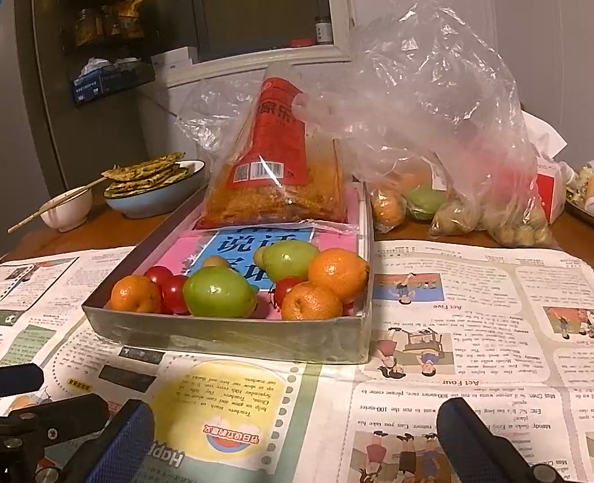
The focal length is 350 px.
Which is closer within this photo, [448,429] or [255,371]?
[448,429]

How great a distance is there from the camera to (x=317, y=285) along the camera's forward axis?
216mm

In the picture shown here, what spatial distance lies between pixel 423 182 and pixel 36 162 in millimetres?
1019

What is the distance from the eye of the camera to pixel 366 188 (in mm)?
386

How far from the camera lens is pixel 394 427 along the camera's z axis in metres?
0.168

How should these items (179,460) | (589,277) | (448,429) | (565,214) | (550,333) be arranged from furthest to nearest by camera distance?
(565,214)
(589,277)
(550,333)
(179,460)
(448,429)

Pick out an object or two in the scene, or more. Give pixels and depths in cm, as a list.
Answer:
- red-labelled snack bag (277,162): 38.1 cm
- shallow grey box (234,338): 21.5 cm

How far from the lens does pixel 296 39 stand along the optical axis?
1255 millimetres

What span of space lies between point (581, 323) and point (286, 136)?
373mm

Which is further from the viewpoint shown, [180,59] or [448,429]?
[180,59]

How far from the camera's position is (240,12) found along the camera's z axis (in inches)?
48.28

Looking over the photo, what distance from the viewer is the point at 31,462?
0.071m

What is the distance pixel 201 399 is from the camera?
0.198 metres

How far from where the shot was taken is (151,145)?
1.423m

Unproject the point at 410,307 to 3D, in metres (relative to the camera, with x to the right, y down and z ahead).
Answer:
(0.091, 0.051, 0.260)

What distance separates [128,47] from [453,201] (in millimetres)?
1442

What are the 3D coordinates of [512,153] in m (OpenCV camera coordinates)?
(0.203, -0.093, 0.276)

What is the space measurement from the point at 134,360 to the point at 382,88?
0.357 m
